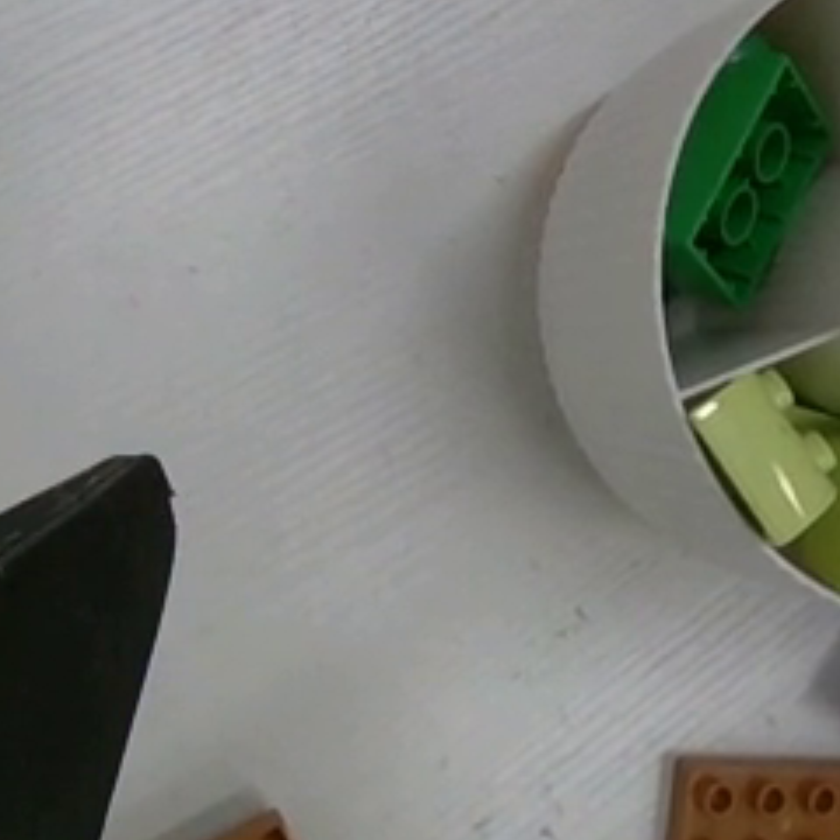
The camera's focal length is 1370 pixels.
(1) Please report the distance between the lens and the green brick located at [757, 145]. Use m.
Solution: 0.29 m
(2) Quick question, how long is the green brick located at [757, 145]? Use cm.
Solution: 5 cm
